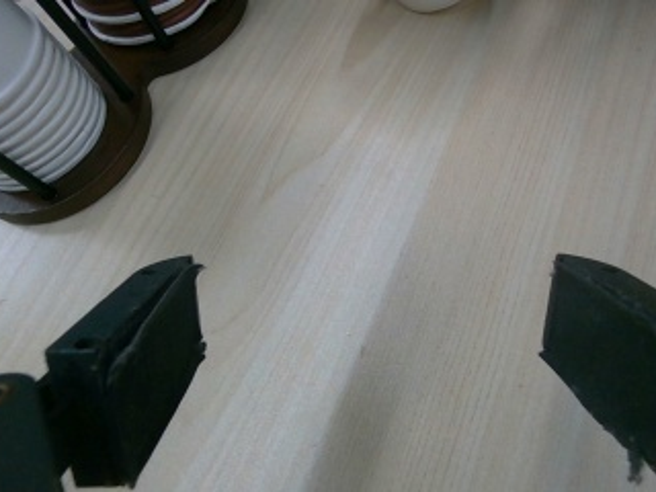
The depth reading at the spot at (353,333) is 17.6cm.
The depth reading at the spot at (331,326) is 17.8cm.
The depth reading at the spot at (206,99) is 24.2cm.
